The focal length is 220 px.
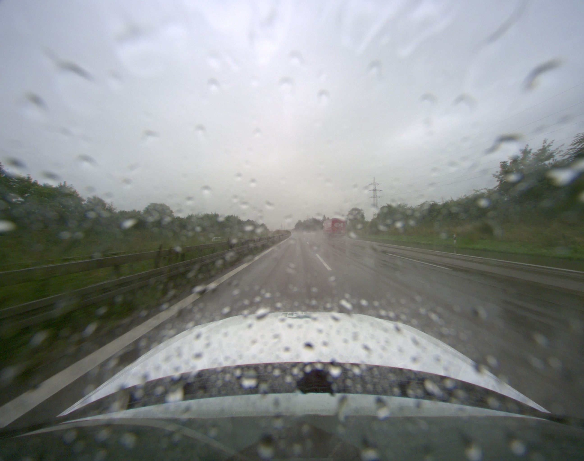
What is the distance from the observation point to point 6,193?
75.6ft

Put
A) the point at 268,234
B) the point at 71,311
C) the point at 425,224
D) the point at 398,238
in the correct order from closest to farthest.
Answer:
the point at 71,311
the point at 268,234
the point at 425,224
the point at 398,238

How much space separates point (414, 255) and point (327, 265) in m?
6.94

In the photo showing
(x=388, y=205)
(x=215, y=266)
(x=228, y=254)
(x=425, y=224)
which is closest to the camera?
(x=215, y=266)

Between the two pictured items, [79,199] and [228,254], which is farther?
[79,199]

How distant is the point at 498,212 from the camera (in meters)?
21.9

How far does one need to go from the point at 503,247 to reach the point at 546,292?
545 inches

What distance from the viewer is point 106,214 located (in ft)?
112

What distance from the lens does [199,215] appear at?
73.2m

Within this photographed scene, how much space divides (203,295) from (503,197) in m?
29.0

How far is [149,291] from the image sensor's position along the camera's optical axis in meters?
5.09

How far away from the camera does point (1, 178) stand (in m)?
23.8

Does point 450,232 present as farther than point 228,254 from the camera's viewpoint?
Yes

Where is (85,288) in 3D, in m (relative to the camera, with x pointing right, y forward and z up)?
(-3.45, 3.57, -0.95)

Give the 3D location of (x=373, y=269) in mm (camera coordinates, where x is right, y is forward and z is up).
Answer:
(2970, 8394, -1534)

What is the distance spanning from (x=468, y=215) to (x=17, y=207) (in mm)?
49213

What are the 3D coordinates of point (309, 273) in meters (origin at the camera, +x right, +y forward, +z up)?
(0.50, 8.06, -1.61)

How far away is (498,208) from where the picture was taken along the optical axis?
2251 cm

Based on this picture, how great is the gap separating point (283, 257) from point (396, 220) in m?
37.5

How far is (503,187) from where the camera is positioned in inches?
855

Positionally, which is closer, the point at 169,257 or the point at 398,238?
the point at 169,257

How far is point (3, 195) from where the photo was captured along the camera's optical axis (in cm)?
2285

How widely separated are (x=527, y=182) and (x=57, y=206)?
169 feet
